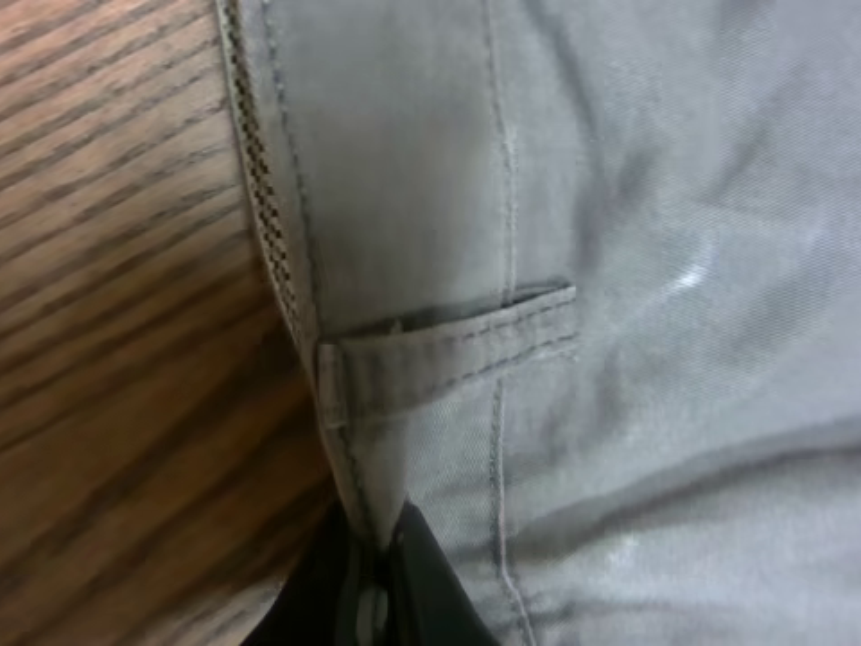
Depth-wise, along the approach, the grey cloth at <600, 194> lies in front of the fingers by 3.0 cm.
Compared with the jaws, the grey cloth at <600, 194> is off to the right.
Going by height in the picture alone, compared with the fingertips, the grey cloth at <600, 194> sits higher.
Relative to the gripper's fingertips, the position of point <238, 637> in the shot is lower.
